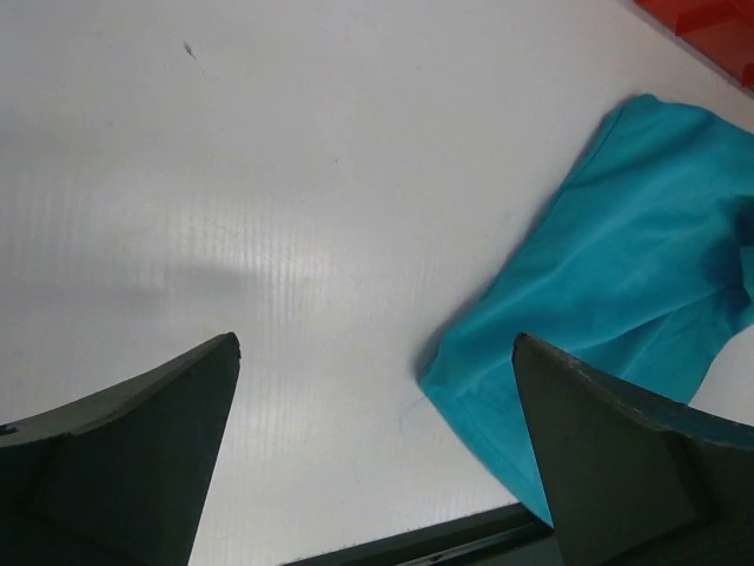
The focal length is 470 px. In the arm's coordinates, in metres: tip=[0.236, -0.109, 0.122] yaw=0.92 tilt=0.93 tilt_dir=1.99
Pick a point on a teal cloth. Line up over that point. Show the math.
Teal cloth: at (632, 276)
Where the gripper would land: (247, 309)
Gap right in the image ≈ 0.346 m
Gap up in the image ≈ 0.006 m
Image right, in the arm's axes = (cos(yaw), sin(yaw)) = (cos(0.92), sin(0.92)) = (0.606, 0.796)
Image up, in the arm's axes = (-sin(yaw), cos(yaw)) = (-0.796, 0.606)
Move = gap right × image right + gap up × image up = 0.346 × (0.606, 0.796) + 0.006 × (-0.796, 0.606) = (0.205, 0.279) m
Target = tip + move = (0.236, -0.109) + (0.205, 0.279) = (0.441, 0.170) m
Length of the move = √(0.205² + 0.279²) = 0.346 m
Lined up already (within 0.02 m)? 0.346 ≥ 0.02, so no
